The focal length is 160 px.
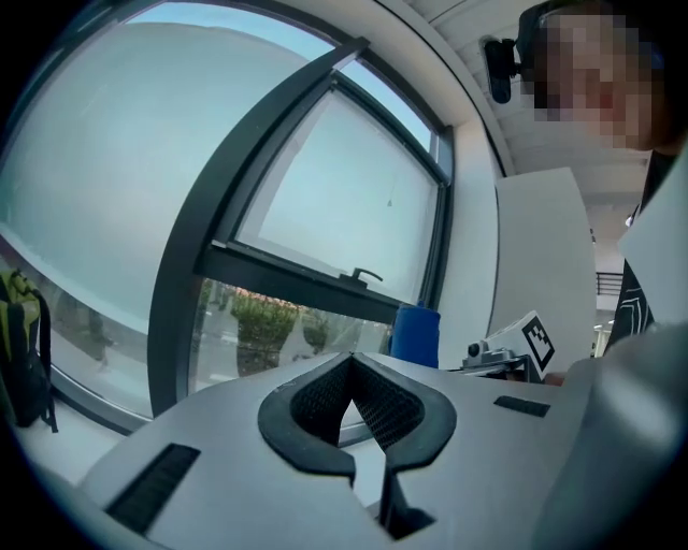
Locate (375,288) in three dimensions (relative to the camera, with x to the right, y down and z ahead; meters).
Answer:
(0.110, 0.057, 0.628)

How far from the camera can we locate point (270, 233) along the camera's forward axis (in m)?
0.438

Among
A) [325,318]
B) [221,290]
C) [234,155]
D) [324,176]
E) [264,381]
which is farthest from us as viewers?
[325,318]

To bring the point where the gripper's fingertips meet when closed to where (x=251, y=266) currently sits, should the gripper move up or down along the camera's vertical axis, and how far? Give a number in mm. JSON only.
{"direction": "up", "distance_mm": 70}

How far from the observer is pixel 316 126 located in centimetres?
47.4

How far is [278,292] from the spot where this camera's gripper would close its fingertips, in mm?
350

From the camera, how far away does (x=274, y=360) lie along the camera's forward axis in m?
0.513

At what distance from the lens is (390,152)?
0.651m

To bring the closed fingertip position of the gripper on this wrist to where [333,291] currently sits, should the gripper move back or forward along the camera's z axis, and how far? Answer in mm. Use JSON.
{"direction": "forward", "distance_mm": 378}

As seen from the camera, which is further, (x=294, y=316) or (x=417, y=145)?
(x=417, y=145)

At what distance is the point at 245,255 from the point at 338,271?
11.47 inches

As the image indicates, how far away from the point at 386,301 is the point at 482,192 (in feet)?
2.645

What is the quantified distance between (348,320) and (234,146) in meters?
0.682

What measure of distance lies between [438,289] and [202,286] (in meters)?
0.934

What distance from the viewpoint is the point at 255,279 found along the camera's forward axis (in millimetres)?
374

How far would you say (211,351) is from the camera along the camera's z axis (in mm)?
390

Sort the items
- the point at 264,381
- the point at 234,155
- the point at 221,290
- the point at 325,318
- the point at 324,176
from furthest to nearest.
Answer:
the point at 325,318
the point at 324,176
the point at 221,290
the point at 234,155
the point at 264,381

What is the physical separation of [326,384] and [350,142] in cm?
75.2

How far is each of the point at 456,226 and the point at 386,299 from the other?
24.01 inches

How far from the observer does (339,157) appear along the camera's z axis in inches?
20.78

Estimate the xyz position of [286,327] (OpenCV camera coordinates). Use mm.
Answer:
(-210, 184, 525)

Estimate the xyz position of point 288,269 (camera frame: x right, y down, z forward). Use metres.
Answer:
(-0.148, -0.012, 0.393)

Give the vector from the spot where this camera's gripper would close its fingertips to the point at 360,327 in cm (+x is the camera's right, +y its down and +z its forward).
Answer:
(5.0, 18.5, 59.3)

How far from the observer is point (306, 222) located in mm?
489

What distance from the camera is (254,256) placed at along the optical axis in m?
0.348

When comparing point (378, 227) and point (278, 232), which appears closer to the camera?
point (278, 232)
